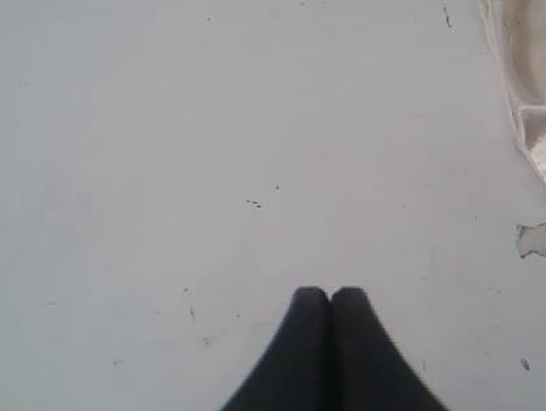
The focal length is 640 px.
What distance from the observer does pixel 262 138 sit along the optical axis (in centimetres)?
37.4

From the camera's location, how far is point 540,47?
378mm

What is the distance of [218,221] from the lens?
1.081ft

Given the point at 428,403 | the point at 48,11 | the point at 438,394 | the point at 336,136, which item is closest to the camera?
the point at 428,403

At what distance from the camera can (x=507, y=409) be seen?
0.25 metres

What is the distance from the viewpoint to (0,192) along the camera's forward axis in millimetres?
349

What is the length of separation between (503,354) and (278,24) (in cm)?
28.9

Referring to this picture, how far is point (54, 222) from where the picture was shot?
0.33 meters

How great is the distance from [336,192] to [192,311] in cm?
10.1

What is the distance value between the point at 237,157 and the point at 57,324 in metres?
0.13

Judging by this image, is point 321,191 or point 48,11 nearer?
point 321,191

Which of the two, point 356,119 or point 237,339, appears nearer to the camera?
point 237,339

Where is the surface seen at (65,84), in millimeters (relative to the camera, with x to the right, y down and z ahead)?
(-131, -78, 418)

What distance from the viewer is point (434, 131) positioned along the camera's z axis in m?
0.38

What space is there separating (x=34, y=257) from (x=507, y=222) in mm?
232

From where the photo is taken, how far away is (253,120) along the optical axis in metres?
0.39

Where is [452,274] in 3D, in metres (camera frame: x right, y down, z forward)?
(0.085, 0.033, 0.300)

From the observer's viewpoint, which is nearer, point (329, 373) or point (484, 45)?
point (329, 373)

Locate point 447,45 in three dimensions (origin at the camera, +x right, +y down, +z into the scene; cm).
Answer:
(12.2, -11.2, 43.7)

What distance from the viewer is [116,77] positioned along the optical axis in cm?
42.2

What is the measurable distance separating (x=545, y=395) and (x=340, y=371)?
0.20 m

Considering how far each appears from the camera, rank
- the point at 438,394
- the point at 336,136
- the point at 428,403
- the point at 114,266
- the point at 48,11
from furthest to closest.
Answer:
the point at 48,11
the point at 336,136
the point at 114,266
the point at 438,394
the point at 428,403

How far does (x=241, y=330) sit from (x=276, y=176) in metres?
0.10
